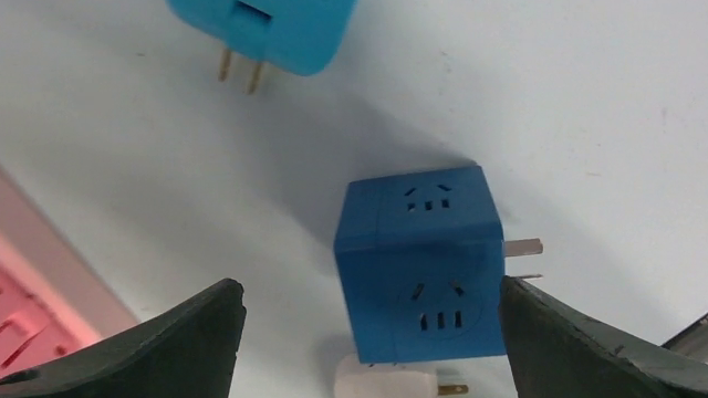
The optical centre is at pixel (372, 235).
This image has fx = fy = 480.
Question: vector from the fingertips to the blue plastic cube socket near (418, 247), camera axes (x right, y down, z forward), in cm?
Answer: (1.6, -1.3, 1.2)

